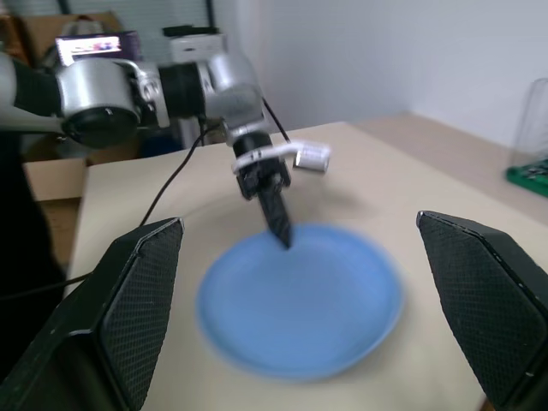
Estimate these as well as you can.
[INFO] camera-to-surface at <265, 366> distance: 0.27 meters
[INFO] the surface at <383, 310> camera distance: 0.31 meters
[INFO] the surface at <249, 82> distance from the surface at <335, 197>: 0.23 meters
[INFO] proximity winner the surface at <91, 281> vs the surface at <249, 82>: the surface at <91, 281>
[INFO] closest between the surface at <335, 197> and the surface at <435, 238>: the surface at <435, 238>
